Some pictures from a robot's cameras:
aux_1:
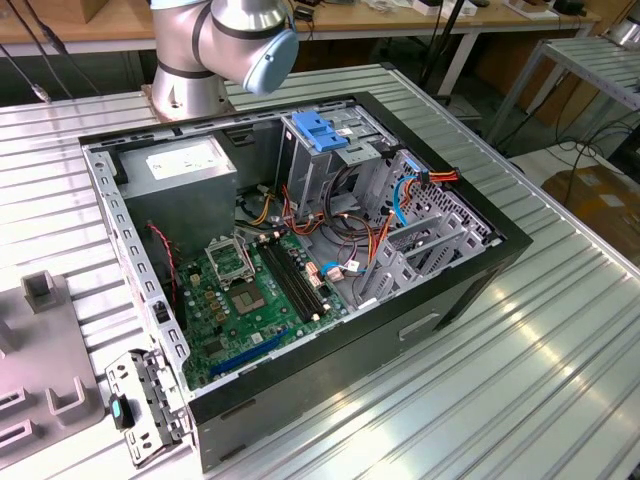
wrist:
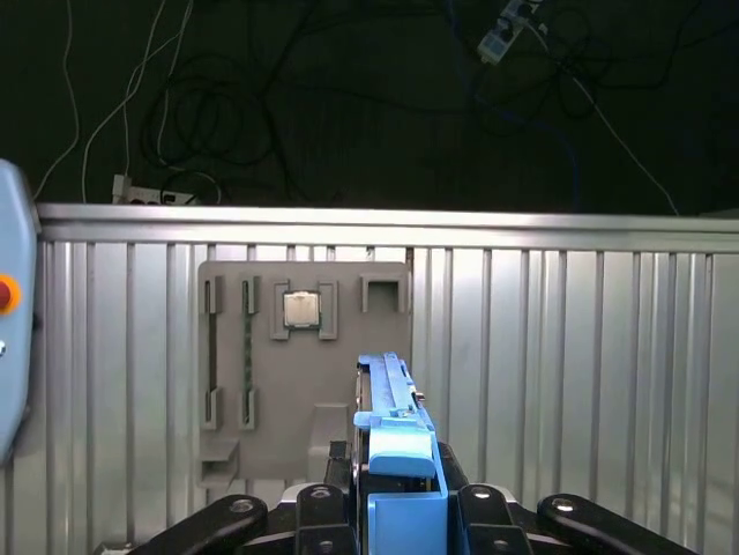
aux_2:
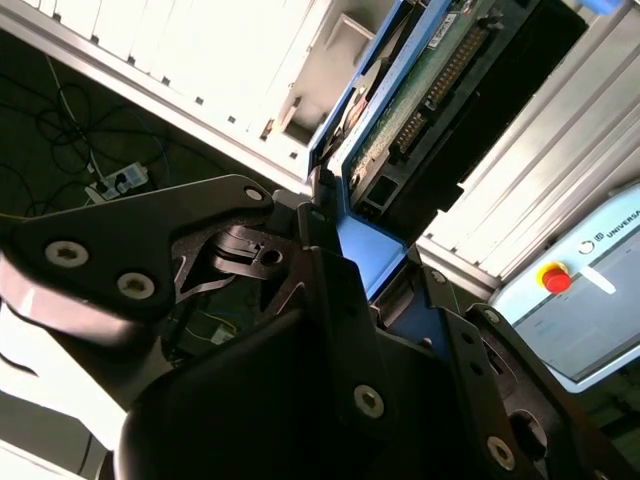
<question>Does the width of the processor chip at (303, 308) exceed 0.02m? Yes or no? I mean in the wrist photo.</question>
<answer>yes</answer>
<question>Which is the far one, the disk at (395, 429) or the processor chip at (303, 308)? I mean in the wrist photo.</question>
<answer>the processor chip</answer>
